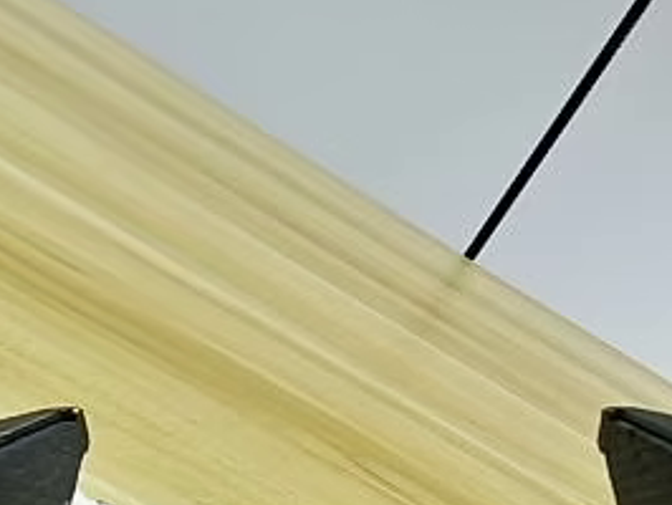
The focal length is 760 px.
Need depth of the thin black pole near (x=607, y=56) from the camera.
40.9 inches
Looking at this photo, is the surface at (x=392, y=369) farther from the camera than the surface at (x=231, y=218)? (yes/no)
no
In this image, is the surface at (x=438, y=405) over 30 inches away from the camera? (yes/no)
no
